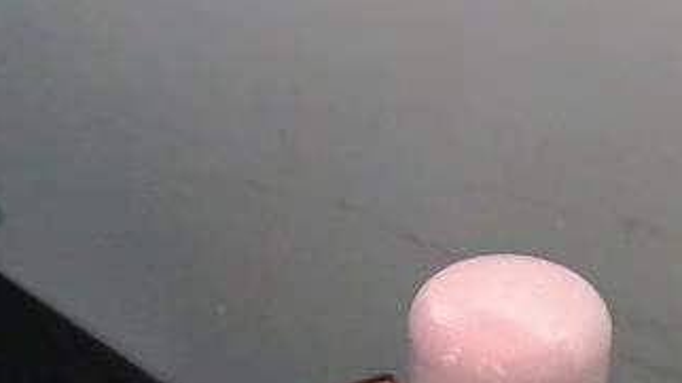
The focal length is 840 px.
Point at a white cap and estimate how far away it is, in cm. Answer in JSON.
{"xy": [509, 333], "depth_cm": 12.7}
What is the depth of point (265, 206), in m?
0.516
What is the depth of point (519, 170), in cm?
39.7
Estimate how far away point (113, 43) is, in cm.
59.0
